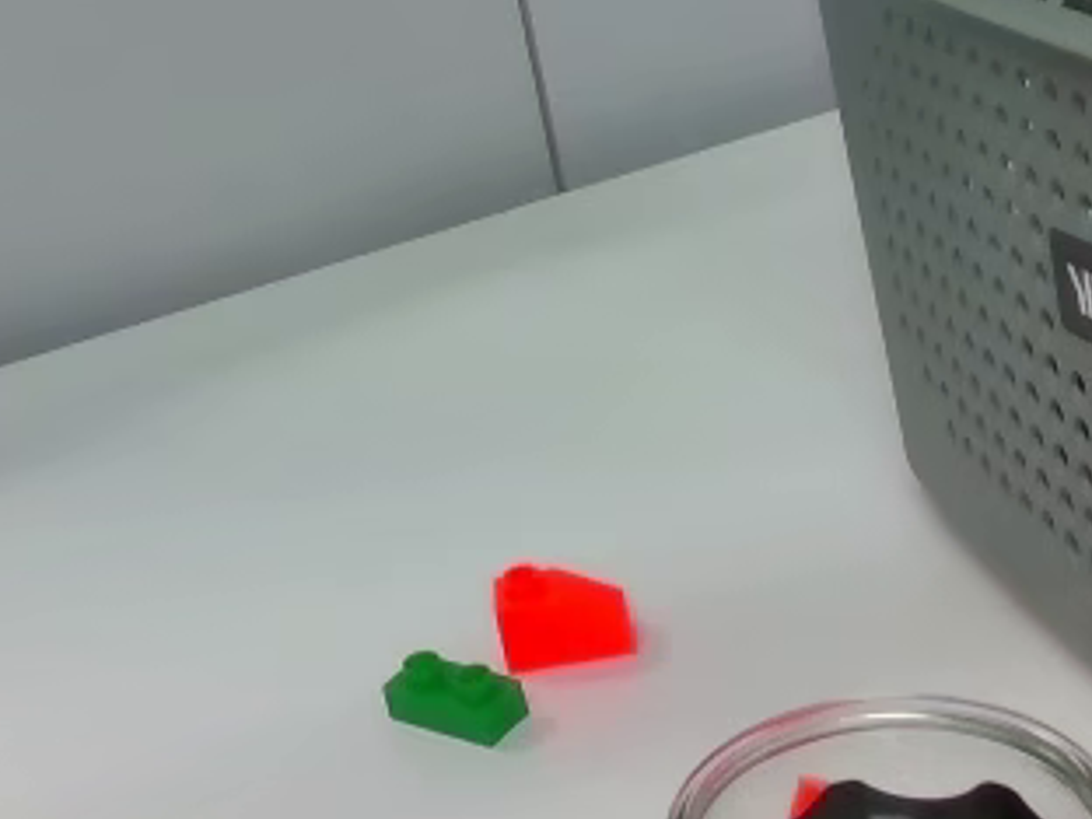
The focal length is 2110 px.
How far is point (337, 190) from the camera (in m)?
0.86
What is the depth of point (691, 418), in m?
0.63
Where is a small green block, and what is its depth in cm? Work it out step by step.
Position in the image: (456, 701)
Edge pixels: (391, 680), (523, 716)
Size in pixels = √((523 - 391)² + (716 - 680)²) = 137 px
True size ≈ 3.4 cm
Depth = focal length × true size / size in pixels = 2110 × 3.4 / 137 = 52.4 cm
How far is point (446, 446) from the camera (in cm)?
65.4
